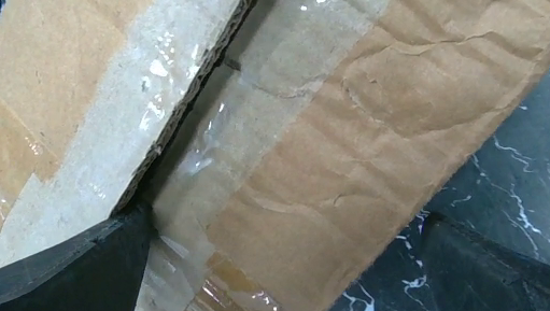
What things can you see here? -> Brown cardboard with clear tape on it, a dark surface with white veins, and two dark gripper fingers.
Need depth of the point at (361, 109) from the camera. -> 10.9 centimeters
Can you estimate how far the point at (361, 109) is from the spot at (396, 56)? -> 1.4 centimeters
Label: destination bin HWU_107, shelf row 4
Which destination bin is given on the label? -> Bin HWU_107
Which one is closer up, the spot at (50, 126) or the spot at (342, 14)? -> the spot at (342, 14)
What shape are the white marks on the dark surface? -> They are thin, irregular, branching lines like veins in marble.
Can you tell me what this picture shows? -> A close view of worn, taped brown cardboard lying on a dark marble-patterned surface, with the gripper's dark fingers at the lower edges.
